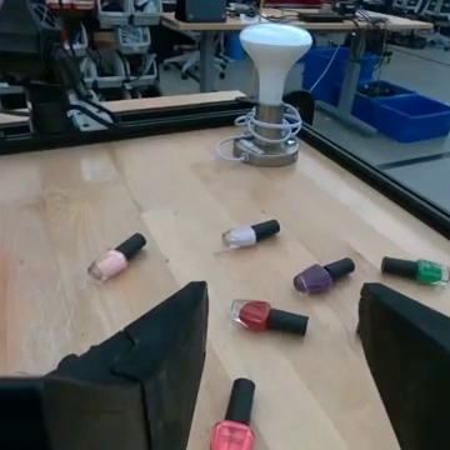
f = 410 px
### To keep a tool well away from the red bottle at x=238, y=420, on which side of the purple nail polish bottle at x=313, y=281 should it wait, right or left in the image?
Right.

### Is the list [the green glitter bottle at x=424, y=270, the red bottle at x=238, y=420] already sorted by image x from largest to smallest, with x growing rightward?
Yes.

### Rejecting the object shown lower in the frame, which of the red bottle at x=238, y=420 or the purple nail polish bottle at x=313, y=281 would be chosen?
The purple nail polish bottle.

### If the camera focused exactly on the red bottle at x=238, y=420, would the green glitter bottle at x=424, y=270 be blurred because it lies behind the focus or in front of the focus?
Behind the focus.

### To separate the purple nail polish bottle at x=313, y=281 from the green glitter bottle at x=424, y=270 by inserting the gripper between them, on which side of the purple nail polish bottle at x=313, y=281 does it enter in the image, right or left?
Right.

